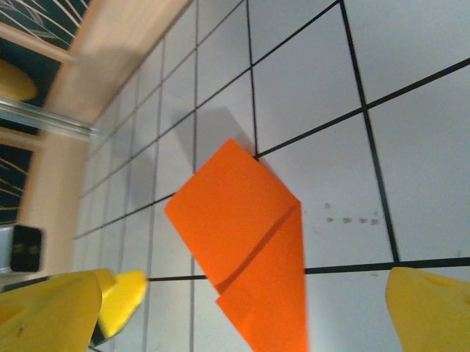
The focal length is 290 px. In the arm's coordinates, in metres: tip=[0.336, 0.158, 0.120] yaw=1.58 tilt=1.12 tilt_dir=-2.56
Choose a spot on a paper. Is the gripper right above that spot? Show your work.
Paper: at (242, 235)
Going straight down, the gripper lands at: (387, 289)
Gap right in the picture ≈ -0.099 m
Gap up in the picture ≈ 0.045 m
Picture right, in the arm's axes = (cos(yaw), sin(yaw)) = (cos(1.58), sin(1.58)) = (-0.009, 1.000)
Picture up, in the arm's axes = (-sin(yaw), cos(yaw)) = (-1.000, -0.009)
Move = gap right · picture right + gap up · picture up = -0.099 · (-0.009, 1.000) + 0.045 · (-1.000, -0.009) = (-0.044, -0.099) m
Goal = tip + move = (0.336, 0.158) + (-0.044, -0.099) = (0.292, 0.059) m
Distance to move = √((-0.044)² + (-0.099)²) = 0.108 m
Lined up (within 0.02 m)? 0.108 ≥ 0.02, so no
